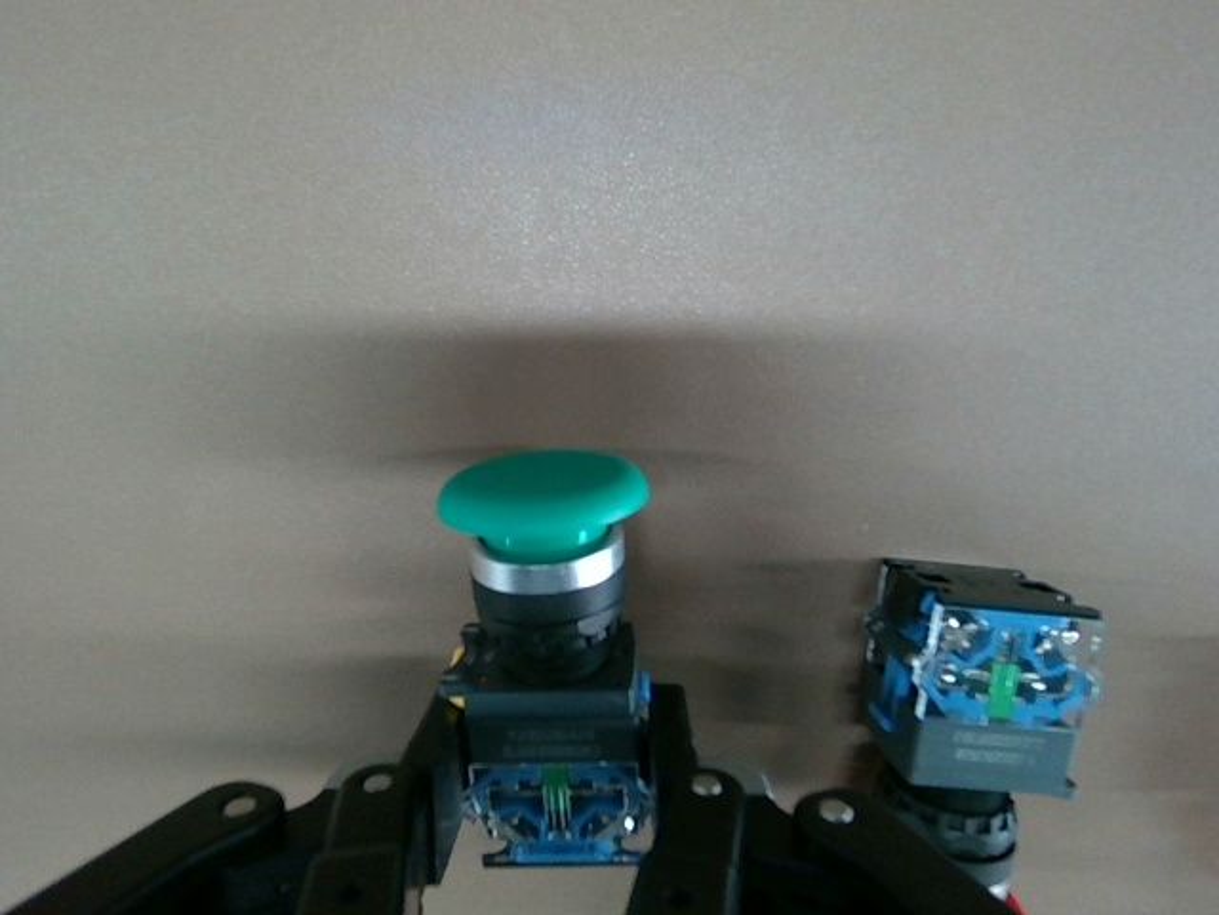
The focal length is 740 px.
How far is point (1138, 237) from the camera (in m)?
0.15
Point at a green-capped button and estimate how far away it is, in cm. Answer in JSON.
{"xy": [539, 506], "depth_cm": 12.6}
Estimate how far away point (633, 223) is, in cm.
15.1
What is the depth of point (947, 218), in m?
0.15
